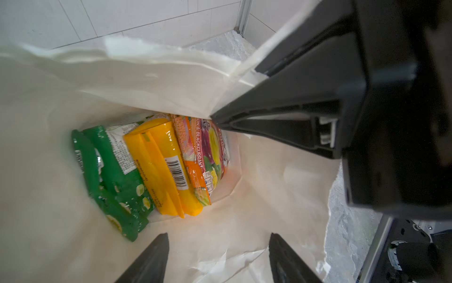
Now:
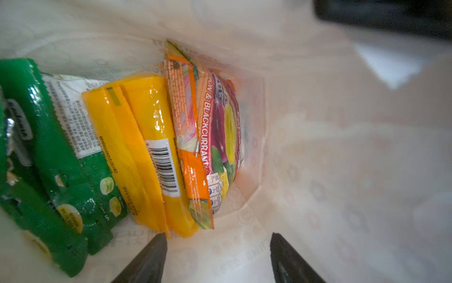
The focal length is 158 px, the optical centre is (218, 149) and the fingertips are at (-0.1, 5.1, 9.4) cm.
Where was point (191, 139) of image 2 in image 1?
[191, 153]
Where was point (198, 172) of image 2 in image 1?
[197, 172]
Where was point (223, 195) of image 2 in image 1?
[214, 183]
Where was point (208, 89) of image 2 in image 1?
[197, 124]
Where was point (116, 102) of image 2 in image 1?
[147, 140]
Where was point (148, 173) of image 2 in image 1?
[167, 177]
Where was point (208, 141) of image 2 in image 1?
[201, 153]
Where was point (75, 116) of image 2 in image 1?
[120, 150]
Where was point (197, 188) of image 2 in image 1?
[198, 181]
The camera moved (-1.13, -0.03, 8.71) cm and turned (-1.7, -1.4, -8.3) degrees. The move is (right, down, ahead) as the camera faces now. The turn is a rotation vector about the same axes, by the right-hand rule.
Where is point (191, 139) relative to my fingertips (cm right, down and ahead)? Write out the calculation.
In image 1: (191, 153)
Lens distortion: small
With the camera's turn undone = (191, 153) rotated by (1.7, 1.4, 8.3) degrees = (195, 145)
Disparity in y = 145 − 139 = 6 px, too small to triangulate
Estimated depth ≈ 13.1 cm
Right of the camera = (x − centre x) × depth / focal length = (191 − 218) × 13.1 / 158 = -2.2 cm
Down from the camera = (y − centre y) × depth / focal length = (139 − 149) × 13.1 / 158 = -0.8 cm
From the fingertips = (right, down, depth) − fingertips = (-2.2, -0.8, 13.1) − (-0.1, 5.1, 9.4) = (-2.1, -5.9, 3.7) cm
Between the fingers? no
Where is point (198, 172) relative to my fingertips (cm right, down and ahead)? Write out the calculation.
In image 1: (197, 172)
Lens distortion: small
With the camera's turn undone = (197, 172) rotated by (1.7, 1.4, 8.3) degrees = (198, 164)
Disparity in y = 164 − 172 = -8 px, too small to triangulate
Estimated depth ≈ 13.9 cm
Right of the camera = (x − centre x) × depth / focal length = (198 − 218) × 13.9 / 158 = -1.8 cm
Down from the camera = (y − centre y) × depth / focal length = (172 − 149) × 13.9 / 158 = 2.0 cm
From the fingertips = (right, down, depth) − fingertips = (-1.8, 2.0, 13.9) − (-0.1, 5.1, 9.4) = (-1.7, -3.1, 4.5) cm
Between the fingers? no
